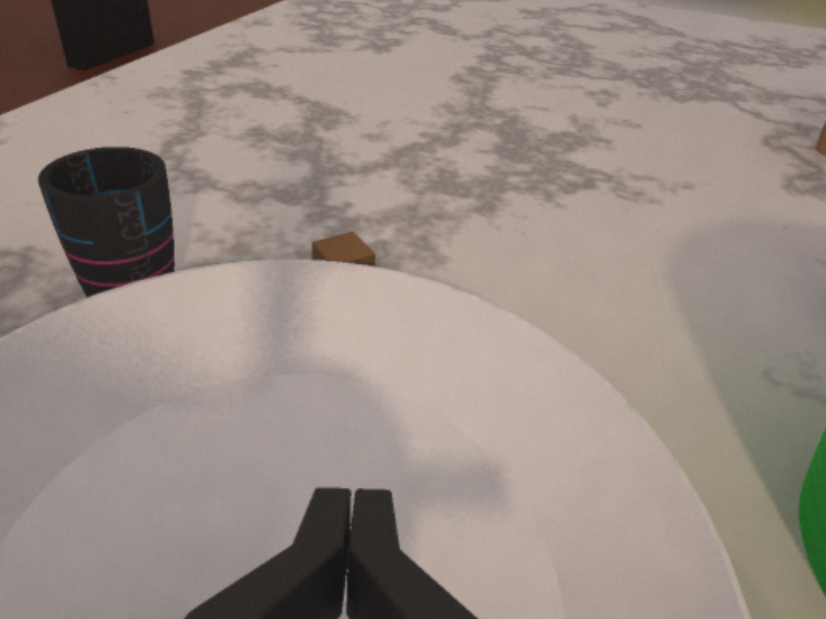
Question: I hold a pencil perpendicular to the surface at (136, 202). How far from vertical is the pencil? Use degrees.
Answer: 90

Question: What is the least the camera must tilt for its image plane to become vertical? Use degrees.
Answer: 39

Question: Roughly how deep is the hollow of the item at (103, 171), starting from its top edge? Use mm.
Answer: 69

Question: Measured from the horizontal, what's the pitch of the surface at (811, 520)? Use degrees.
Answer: 80

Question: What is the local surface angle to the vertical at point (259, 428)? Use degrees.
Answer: 90

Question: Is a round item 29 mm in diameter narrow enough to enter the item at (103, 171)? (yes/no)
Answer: Yes.

